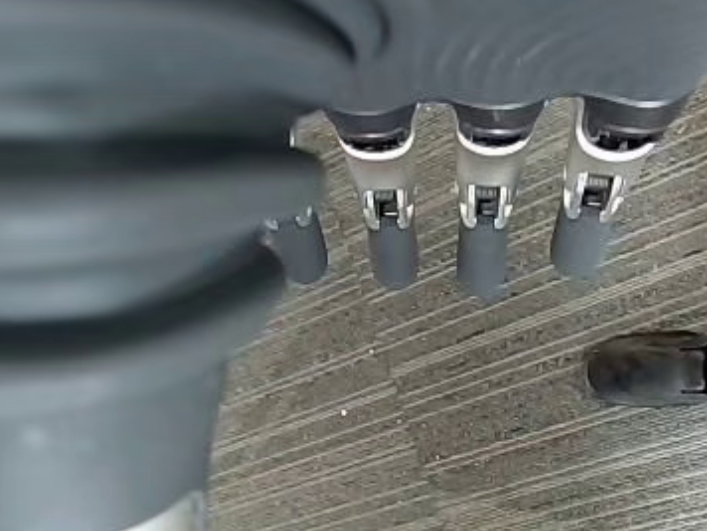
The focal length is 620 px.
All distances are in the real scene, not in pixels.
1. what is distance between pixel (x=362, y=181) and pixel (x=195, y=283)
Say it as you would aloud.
ten centimetres
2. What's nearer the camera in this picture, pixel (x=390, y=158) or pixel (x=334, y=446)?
pixel (x=390, y=158)
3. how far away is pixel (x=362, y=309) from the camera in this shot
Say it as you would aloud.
sixty-eight centimetres
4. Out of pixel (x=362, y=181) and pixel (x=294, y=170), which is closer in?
pixel (x=294, y=170)
